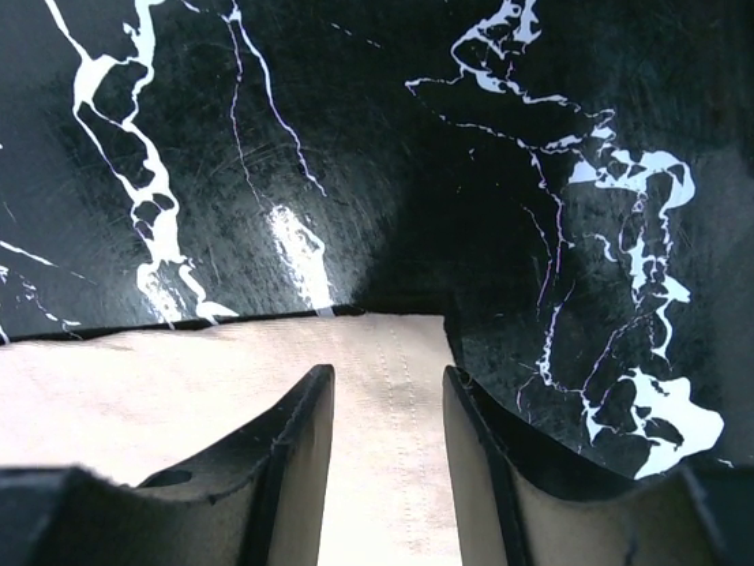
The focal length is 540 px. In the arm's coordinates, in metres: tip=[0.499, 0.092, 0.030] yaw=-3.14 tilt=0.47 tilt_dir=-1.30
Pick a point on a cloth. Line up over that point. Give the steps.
Cloth: at (124, 404)
Where the gripper would land: (394, 349)
Error right in the image: about -0.096 m
Error up in the image: about -0.029 m
Image right, in the arm's axes = (cos(yaw), sin(yaw)) = (cos(-3.14), sin(-3.14)) = (-1.000, -0.002)
Image up, in the arm's axes = (-sin(yaw), cos(yaw)) = (0.002, -1.000)
Move = error right * image right + error up * image up = -0.096 * (-1.000, -0.002) + (-0.029) * (0.002, -1.000) = (0.096, 0.029) m
Target = tip + move = (0.499, 0.092) + (0.096, 0.029) = (0.595, 0.121) m
Distance to move = sqrt(0.096^2 + 0.029^2) = 0.100 m
Lined up to begin with (within 0.02 m)? 0.100 >= 0.02, so no
